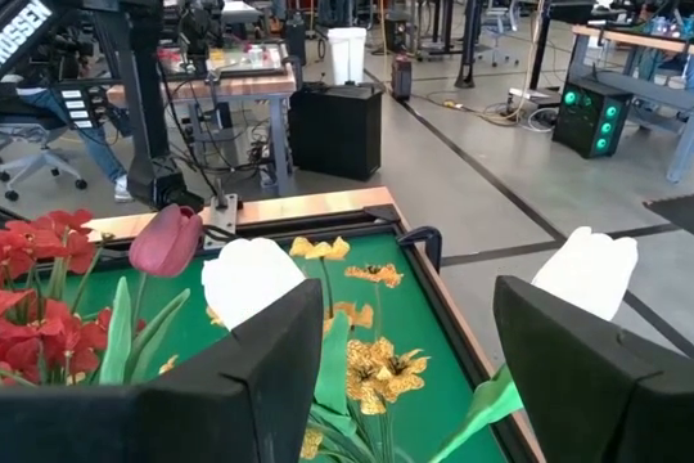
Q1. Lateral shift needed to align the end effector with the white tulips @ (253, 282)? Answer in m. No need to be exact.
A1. About 0.05 m to the left.

